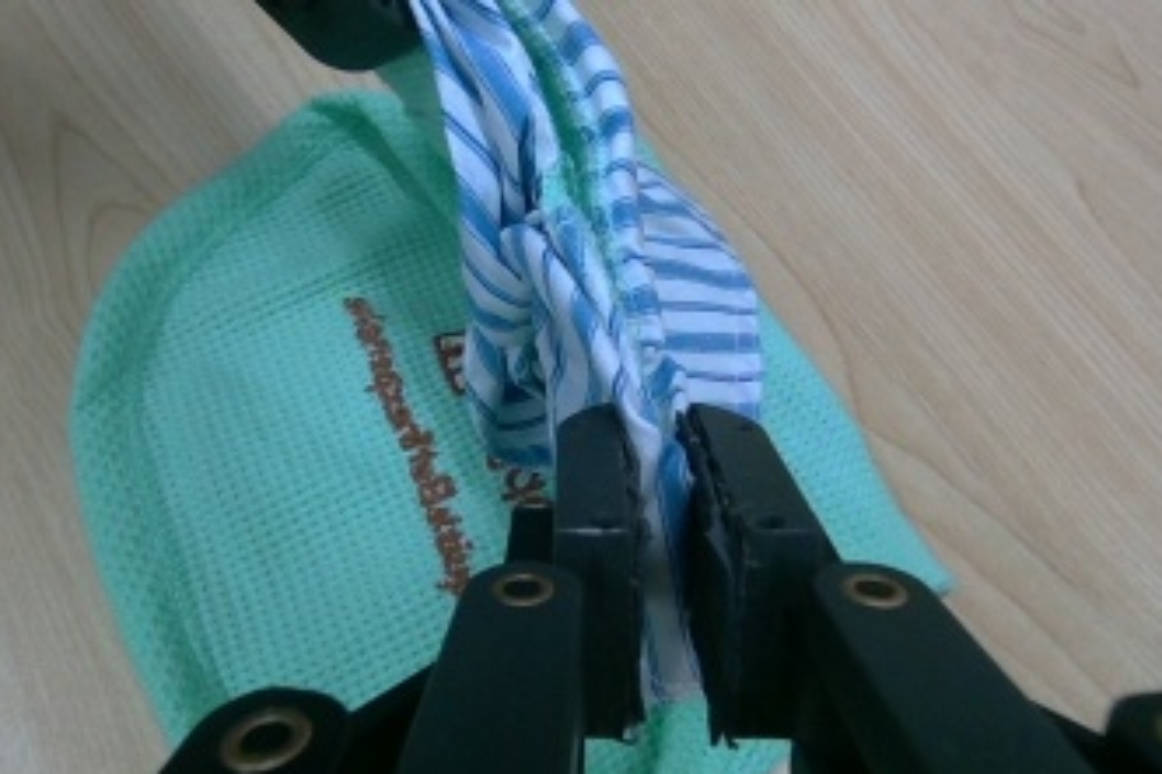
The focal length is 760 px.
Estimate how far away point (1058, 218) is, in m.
0.21
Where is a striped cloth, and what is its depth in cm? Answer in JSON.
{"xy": [610, 285], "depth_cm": 9.3}
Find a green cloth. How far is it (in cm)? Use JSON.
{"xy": [267, 551], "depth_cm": 15.2}
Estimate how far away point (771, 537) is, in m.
0.07
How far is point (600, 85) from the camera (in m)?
0.10
